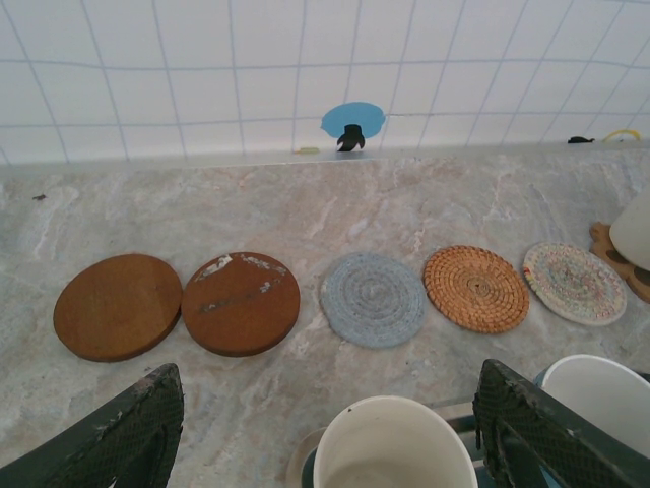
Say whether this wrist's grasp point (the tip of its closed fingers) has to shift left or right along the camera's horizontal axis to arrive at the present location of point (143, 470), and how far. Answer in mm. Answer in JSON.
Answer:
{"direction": "left", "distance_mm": 38}

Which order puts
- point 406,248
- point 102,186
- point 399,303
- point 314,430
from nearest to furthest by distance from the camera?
point 314,430 → point 399,303 → point 406,248 → point 102,186

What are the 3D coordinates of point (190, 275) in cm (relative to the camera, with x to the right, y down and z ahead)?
(-13.3, 2.9, 39.7)

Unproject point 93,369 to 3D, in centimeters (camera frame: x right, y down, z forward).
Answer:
(-19.1, 10.2, 32.8)

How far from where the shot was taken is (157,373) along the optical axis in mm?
86

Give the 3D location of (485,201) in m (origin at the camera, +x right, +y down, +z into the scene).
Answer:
(0.206, -0.056, 0.505)

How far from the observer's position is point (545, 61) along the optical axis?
534mm

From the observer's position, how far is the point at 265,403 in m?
0.32

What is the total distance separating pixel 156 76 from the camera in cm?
46.4

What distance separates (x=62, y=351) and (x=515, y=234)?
1.576ft

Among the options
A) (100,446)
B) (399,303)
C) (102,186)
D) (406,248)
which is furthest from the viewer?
(102,186)

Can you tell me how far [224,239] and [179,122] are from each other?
189 millimetres

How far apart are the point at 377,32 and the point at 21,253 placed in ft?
1.50

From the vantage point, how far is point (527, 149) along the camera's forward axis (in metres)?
0.62

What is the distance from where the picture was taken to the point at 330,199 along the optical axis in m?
0.49

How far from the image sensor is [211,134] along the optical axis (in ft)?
1.75

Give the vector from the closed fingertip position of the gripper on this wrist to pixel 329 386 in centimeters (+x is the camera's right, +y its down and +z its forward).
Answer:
(0.3, 8.5, 23.7)

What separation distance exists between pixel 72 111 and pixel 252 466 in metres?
0.45

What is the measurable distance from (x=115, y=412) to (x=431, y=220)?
1.449ft

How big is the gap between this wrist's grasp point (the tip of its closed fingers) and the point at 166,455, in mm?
39

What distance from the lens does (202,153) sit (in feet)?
1.80

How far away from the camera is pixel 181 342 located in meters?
0.35

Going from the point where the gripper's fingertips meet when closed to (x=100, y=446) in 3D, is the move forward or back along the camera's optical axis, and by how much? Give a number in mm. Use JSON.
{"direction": "back", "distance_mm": 33}

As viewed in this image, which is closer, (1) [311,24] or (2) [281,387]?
(2) [281,387]

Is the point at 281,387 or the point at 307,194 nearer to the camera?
the point at 281,387

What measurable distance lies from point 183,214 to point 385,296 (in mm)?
245
